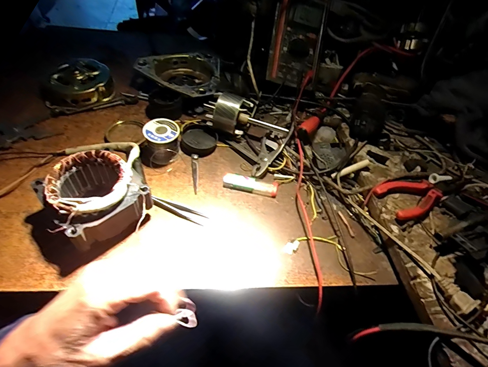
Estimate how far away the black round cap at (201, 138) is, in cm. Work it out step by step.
Edge pixels: (180, 140), (217, 140)
Real size: about 6.2 cm
Apparent size = 217 - 180 = 37 px
Focal length: about 290 px
Distance = focal length * real size / apparent size = 290 * 6.2 / 37 = 48.6 cm
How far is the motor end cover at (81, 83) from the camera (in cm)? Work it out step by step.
Edge pixels: (39, 92), (111, 76)
Real size: about 13.8 cm
Apparent size = sqrt((111 - 39)^2 + (92 - 76)^2) = 74 px
Distance = focal length * real size / apparent size = 290 * 13.8 / 74 = 54.1 cm
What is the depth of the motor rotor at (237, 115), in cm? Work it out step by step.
Edge pixels: (205, 105), (288, 133)
Real size: about 14.8 cm
Apparent size = sqrt((288 - 205)^2 + (133 - 105)^2) = 88 px
Distance = focal length * real size / apparent size = 290 * 14.8 / 88 = 48.8 cm
